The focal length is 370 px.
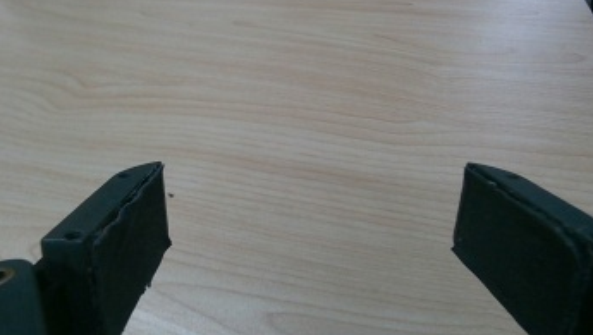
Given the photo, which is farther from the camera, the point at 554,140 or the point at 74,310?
the point at 554,140

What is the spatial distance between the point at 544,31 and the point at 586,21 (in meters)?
0.039

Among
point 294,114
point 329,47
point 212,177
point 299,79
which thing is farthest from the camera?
point 329,47

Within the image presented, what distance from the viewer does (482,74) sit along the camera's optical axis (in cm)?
24.7

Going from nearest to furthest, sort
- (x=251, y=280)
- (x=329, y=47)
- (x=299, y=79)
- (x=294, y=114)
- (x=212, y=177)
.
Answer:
(x=251, y=280)
(x=212, y=177)
(x=294, y=114)
(x=299, y=79)
(x=329, y=47)

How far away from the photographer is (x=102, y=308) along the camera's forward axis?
0.065 meters

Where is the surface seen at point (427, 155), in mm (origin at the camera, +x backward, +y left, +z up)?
(-201, -69, 7)

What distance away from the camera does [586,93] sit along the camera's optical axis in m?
0.232

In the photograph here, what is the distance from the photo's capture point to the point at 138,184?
84 millimetres

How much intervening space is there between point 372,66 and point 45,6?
0.316 m

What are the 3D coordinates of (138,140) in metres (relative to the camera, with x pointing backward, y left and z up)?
(-0.214, 0.093, 0.016)

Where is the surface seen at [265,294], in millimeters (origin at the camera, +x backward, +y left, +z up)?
(-152, 13, -51)

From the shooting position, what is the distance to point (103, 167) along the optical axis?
200mm

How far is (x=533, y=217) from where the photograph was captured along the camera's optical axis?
0.071 meters

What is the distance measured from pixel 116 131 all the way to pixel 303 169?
117 mm

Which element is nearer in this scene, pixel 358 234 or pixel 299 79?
pixel 358 234

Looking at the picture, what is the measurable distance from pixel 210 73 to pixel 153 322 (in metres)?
0.169

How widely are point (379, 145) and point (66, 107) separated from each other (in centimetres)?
20.0

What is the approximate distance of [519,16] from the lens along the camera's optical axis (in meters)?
0.298

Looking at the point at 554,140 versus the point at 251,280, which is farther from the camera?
the point at 554,140

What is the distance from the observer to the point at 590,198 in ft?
0.593

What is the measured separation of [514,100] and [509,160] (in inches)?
2.11

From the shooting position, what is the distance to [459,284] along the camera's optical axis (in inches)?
6.06
